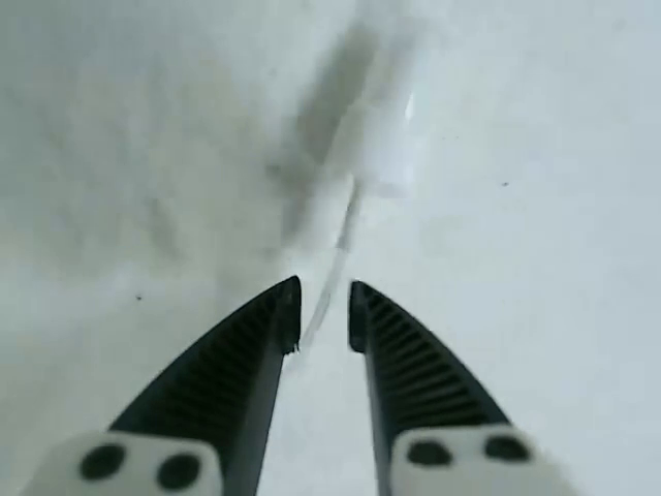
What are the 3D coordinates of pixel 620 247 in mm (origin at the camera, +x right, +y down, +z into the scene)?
(112, 0, 186)

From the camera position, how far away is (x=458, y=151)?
0.496 ft

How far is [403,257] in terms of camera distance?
0.507ft

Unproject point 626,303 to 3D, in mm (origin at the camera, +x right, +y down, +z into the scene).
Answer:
(120, 23, 195)

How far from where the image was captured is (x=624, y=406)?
0.694ft

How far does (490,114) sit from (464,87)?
1.3 cm

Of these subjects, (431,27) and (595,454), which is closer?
(431,27)

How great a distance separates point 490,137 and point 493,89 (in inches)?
0.59

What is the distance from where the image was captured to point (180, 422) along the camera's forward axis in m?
0.088

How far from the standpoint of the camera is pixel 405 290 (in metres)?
0.158

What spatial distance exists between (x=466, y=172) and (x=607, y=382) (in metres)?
0.123

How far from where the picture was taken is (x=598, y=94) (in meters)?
0.163

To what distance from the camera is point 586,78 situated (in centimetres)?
15.9

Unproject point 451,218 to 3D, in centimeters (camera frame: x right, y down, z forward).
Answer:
(3.8, -1.0, 15.7)

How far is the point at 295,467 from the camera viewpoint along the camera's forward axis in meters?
0.173

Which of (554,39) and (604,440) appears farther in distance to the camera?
(604,440)

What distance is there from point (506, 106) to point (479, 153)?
0.017m

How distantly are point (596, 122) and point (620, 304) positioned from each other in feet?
0.255

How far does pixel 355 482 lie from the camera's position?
0.185m
